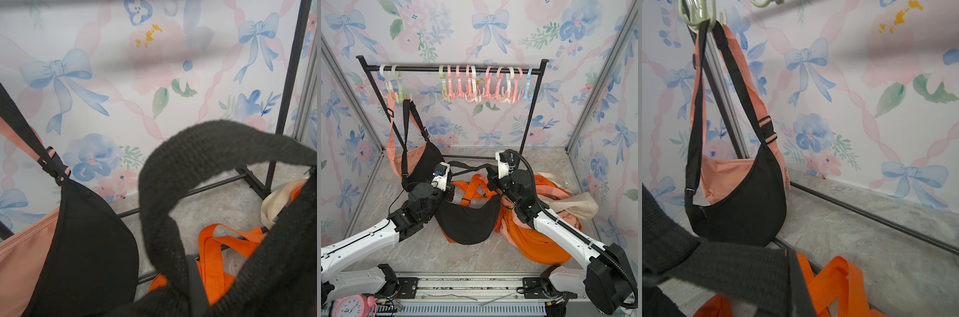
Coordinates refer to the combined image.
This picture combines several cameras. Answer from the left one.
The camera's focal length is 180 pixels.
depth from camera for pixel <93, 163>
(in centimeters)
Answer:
The camera is 56.1cm from pixel <93, 163>.
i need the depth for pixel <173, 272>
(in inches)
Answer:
The depth is 2.8in.
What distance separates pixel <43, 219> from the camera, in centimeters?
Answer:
That's 40.6cm.
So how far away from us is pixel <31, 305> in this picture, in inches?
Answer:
About 11.9in.
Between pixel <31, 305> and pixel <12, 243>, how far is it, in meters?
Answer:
They're about 0.106m apart.
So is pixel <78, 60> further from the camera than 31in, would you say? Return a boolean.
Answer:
false
